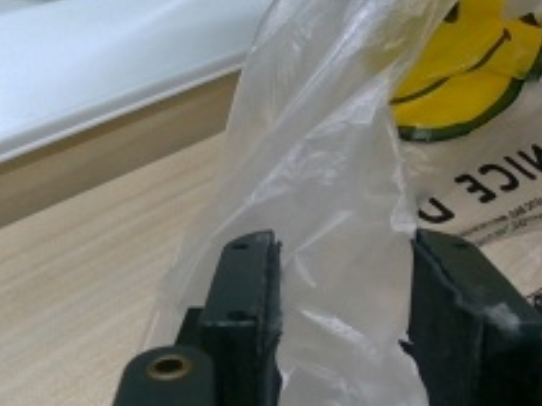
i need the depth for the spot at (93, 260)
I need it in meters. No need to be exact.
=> The camera is 0.17m from the spot at (93, 260).
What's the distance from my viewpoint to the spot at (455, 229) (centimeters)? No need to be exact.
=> Depth: 20cm.
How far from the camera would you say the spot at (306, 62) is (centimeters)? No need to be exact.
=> Roughly 13cm from the viewpoint.
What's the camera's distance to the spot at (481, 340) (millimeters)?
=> Estimated at 67mm.
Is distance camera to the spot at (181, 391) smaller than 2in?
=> Nope
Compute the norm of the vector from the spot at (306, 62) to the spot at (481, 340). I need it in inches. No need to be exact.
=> approx 3in
